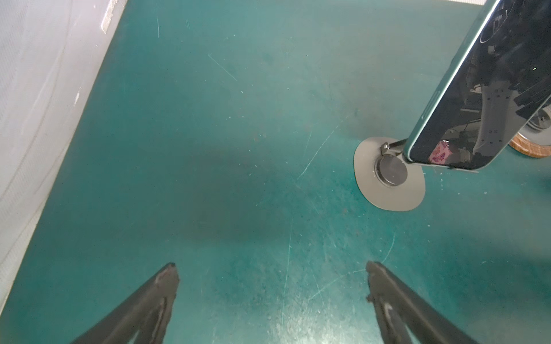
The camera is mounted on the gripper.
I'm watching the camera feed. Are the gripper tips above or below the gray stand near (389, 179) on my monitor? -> below
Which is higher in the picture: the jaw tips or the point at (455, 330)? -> the jaw tips
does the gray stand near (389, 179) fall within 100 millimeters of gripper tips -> no
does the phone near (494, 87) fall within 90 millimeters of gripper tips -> no
